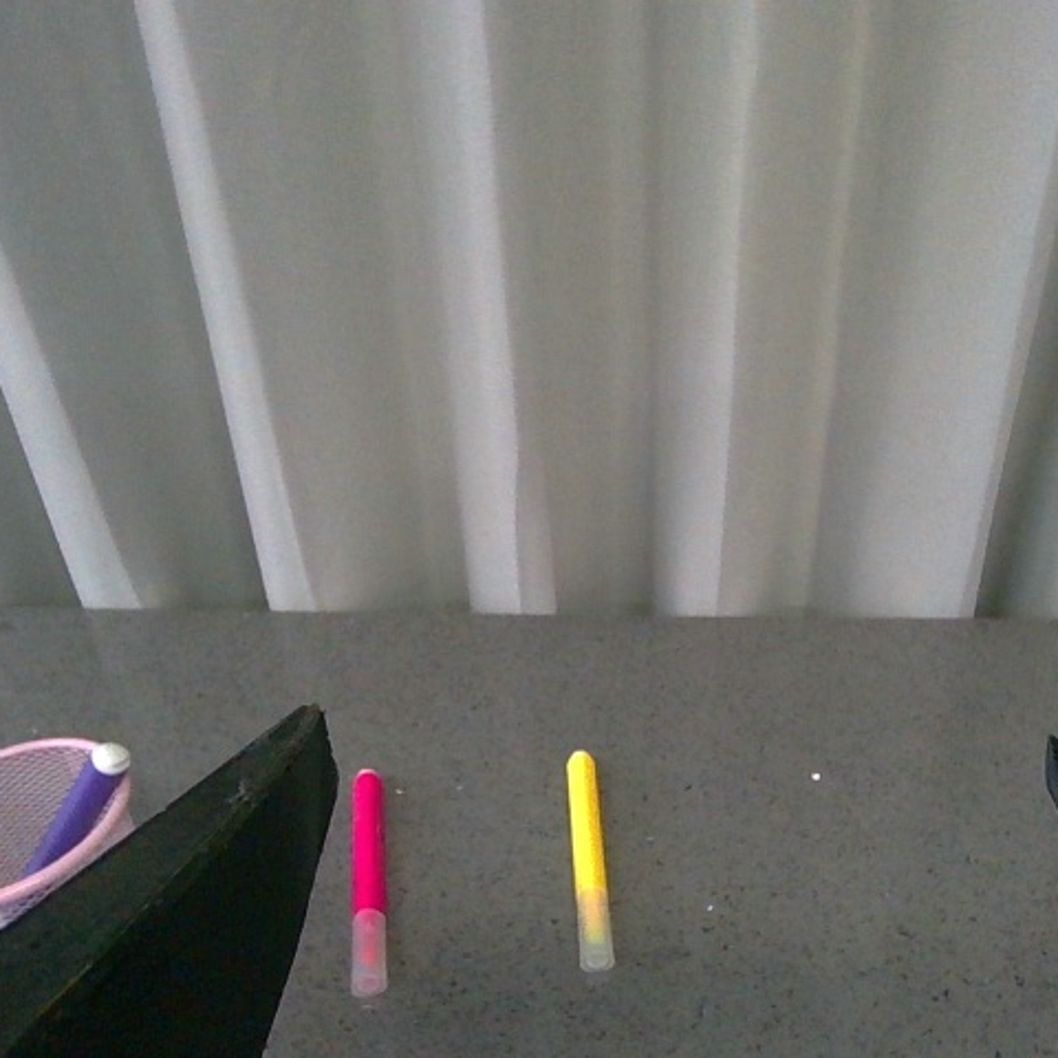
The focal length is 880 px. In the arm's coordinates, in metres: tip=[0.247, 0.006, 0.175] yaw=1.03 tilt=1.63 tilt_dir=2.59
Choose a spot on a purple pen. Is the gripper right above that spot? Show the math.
Purple pen: at (109, 761)
Spot straight below the gripper: below the image
Error right in the image ≈ -0.227 m
Error up in the image ≈ 0.210 m
Image right, in the arm's axes = (cos(yaw), sin(yaw)) = (cos(1.03), sin(1.03)) = (0.515, 0.857)
Image up, in the arm's axes = (-sin(yaw), cos(yaw)) = (-0.857, 0.515)
Move = error right × image right + error up × image up = -0.227 × (0.515, 0.857) + 0.210 × (-0.857, 0.515) = (-0.297, -0.086) m
New position = tip + move = (0.247, 0.006) + (-0.297, -0.086) = (-0.050, -0.080) m
Length of the move = √((-0.297)² + (-0.086)²) = 0.309 m
Lined up (within 0.02 m)? 0.309 ≥ 0.02, so no
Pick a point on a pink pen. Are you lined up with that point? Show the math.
Pink pen: at (369, 803)
Spot straight below the gripper: below the image
Error right in the image ≈ -0.145 m
Error up in the image ≈ 0.283 m
Image right, in the arm's axes = (cos(yaw), sin(yaw)) = (cos(1.03), sin(1.03)) = (0.515, 0.857)
Image up, in the arm's axes = (-sin(yaw), cos(yaw)) = (-0.857, 0.515)
Move = error right × image right + error up × image up = -0.145 × (0.515, 0.857) + 0.283 × (-0.857, 0.515) = (-0.317, 0.021) m
New position = tip + move = (0.247, 0.006) + (-0.317, 0.021) = (-0.070, 0.027) m
Length of the move = √((-0.317)² + 0.021²) = 0.318 m
Lined up (within 0.02 m)? 0.318 ≥ 0.02, so no
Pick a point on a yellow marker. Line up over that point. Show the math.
Yellow marker: at (589, 858)
Spot straight below the gripper: below the image
Error right in the image ≈ -0.024 m
Error up in the image ≈ 0.244 m
Image right, in the arm's axes = (cos(yaw), sin(yaw)) = (cos(1.03), sin(1.03)) = (0.515, 0.857)
Image up, in the arm's axes = (-sin(yaw), cos(yaw)) = (-0.857, 0.515)
Move = error right × image right + error up × image up = -0.024 × (0.515, 0.857) + 0.244 × (-0.857, 0.515) = (-0.221, 0.105) m
New position = tip + move = (0.247, 0.006) + (-0.221, 0.105) = (0.026, 0.111) m
Length of the move = √((-0.221)² + 0.105²) = 0.245 m
Lined up before the move (within 0.02 m)? 0.245 ≥ 0.02, so no
